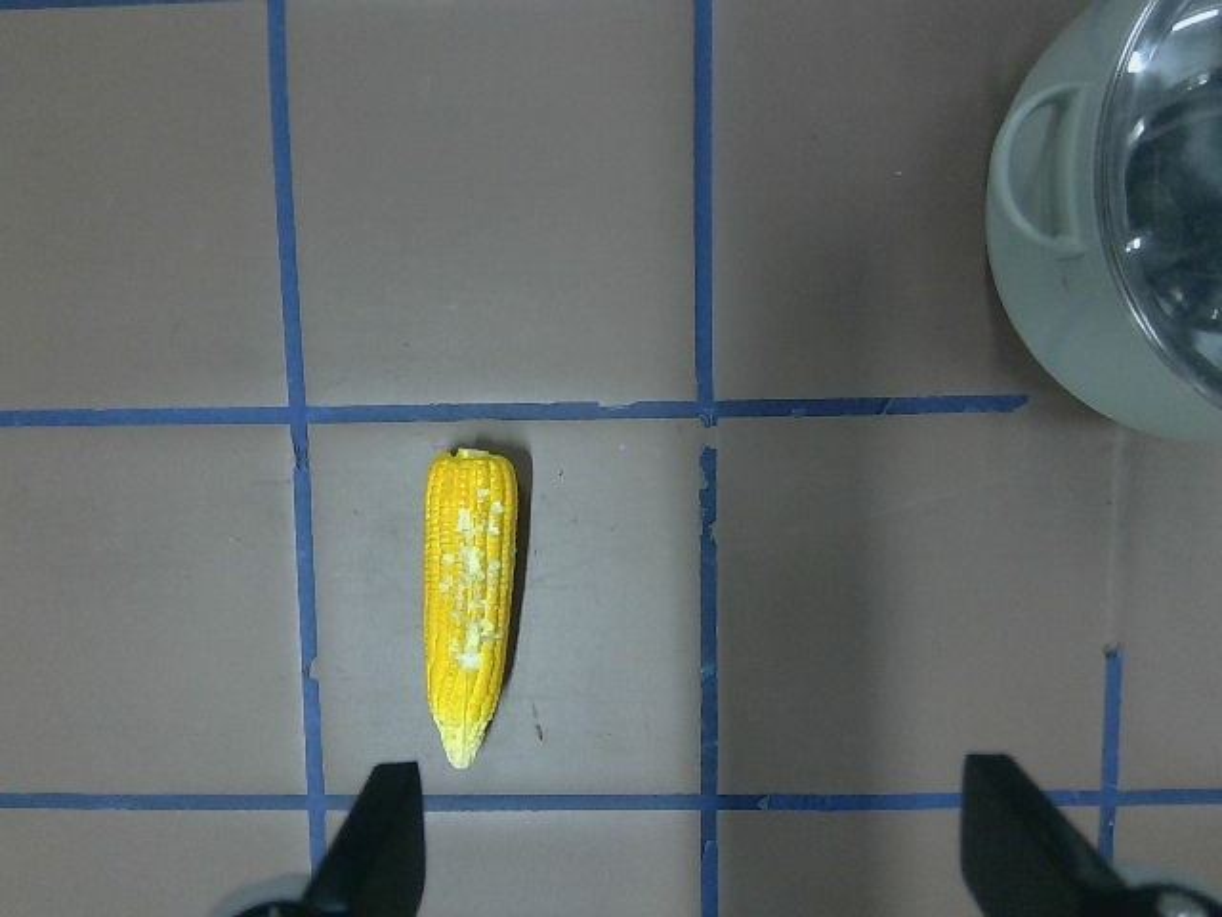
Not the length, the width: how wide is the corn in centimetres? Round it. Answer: 5 centimeters
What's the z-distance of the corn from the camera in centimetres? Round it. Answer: 48 centimeters
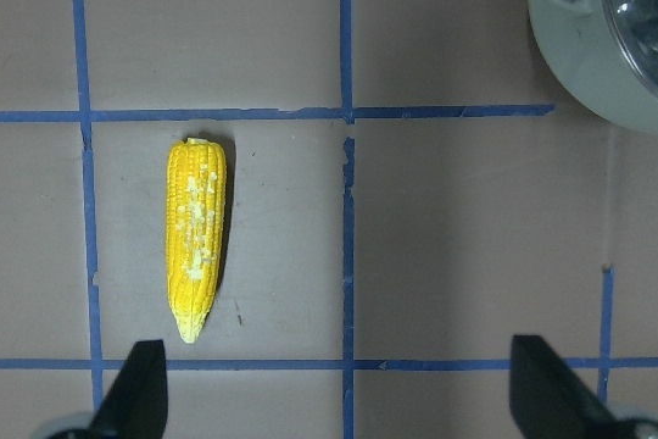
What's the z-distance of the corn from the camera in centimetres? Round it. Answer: 48 centimeters
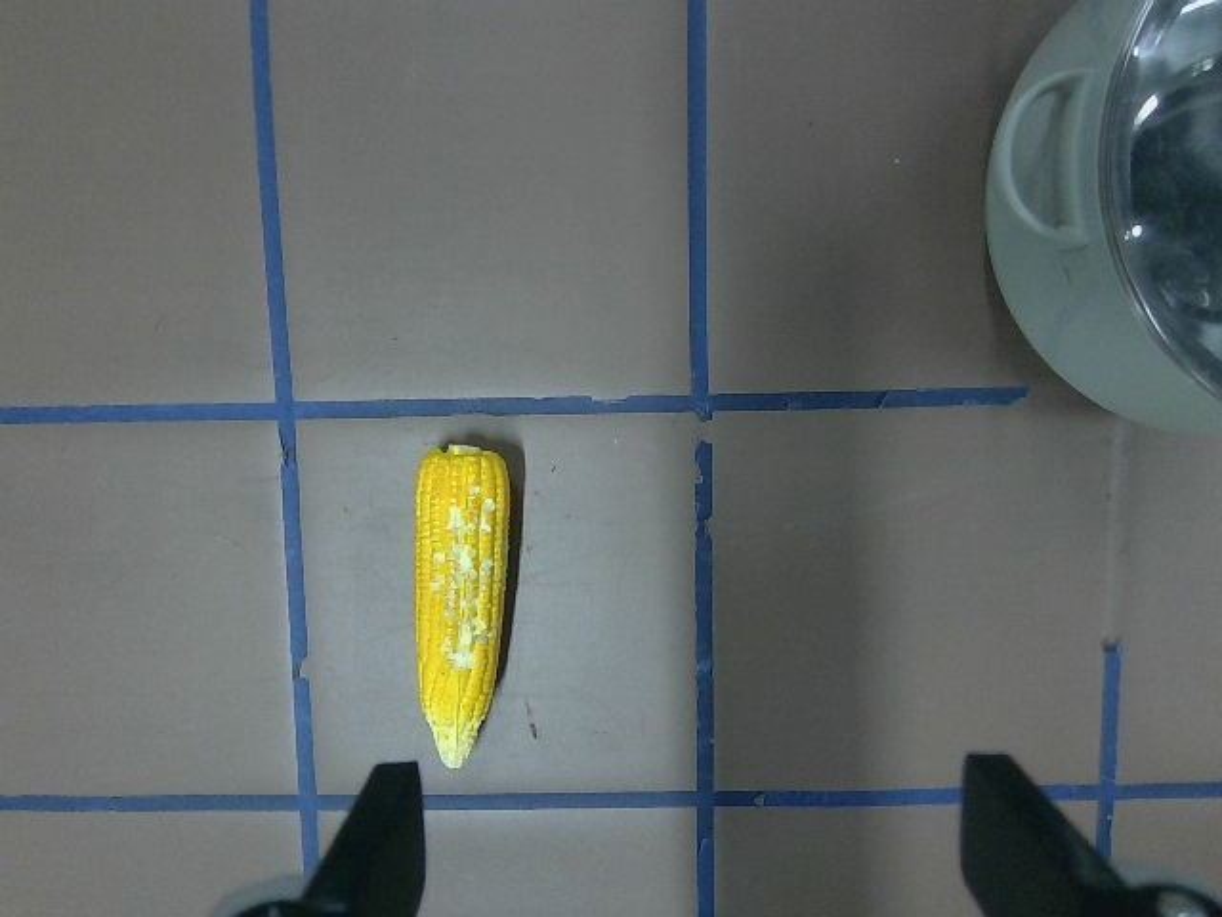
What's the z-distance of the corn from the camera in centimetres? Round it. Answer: 47 centimeters
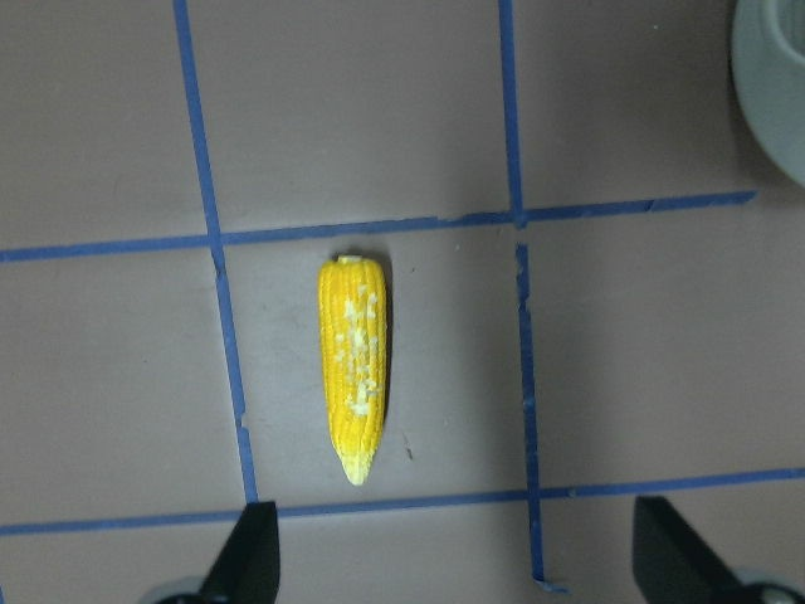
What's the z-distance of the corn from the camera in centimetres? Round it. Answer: 43 centimeters
